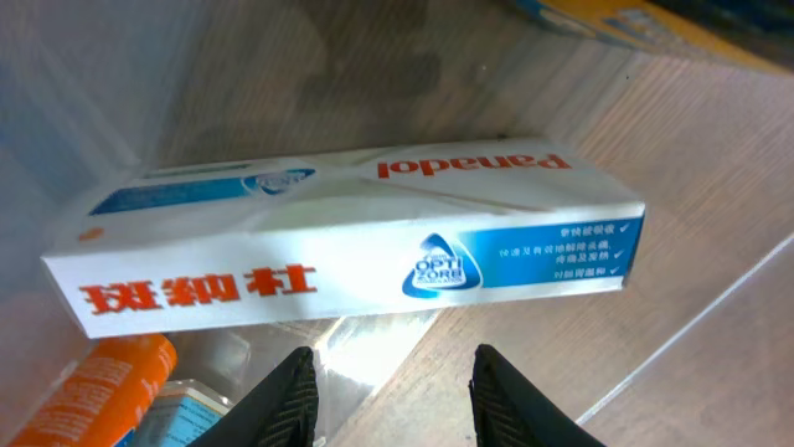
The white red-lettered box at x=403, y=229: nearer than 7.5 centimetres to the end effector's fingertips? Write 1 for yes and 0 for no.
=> 1
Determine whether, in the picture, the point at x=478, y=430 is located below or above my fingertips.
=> below
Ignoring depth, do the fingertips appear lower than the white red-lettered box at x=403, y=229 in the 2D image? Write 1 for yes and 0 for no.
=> 1
